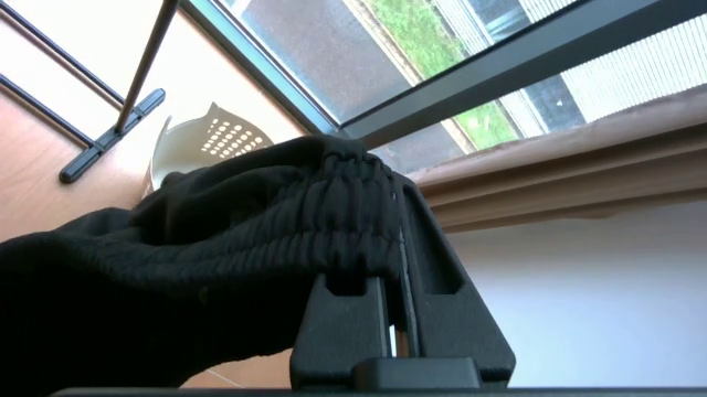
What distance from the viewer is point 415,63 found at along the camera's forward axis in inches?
45.72

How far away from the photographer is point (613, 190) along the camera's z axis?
0.879 m

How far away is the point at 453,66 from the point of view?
1106 mm

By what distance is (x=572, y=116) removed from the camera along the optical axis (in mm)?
1015

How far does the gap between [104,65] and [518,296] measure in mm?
1385

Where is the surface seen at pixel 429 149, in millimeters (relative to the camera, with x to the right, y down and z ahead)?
(294, -184, 1362)

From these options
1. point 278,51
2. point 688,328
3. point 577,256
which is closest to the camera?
point 688,328

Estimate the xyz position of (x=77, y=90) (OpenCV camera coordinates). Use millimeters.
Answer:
(-774, -303, 1008)

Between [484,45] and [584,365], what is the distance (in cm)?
86.2

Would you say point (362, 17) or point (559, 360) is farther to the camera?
point (362, 17)

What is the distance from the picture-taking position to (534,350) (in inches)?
35.98

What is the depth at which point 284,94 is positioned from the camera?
1357 mm

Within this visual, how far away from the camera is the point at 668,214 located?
89.2 centimetres

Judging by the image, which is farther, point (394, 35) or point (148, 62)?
point (394, 35)

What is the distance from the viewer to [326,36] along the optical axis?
122.5cm

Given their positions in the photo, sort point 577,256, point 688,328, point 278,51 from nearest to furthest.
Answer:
point 688,328 → point 577,256 → point 278,51

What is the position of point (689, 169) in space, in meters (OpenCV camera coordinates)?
(0.733, -0.062, 0.773)

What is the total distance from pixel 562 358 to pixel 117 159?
131.3 centimetres

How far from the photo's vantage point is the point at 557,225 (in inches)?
42.91

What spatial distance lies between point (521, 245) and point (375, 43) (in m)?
0.799

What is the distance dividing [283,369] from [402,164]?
2.997 feet

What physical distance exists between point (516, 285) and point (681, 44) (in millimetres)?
697

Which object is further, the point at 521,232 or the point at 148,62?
the point at 521,232
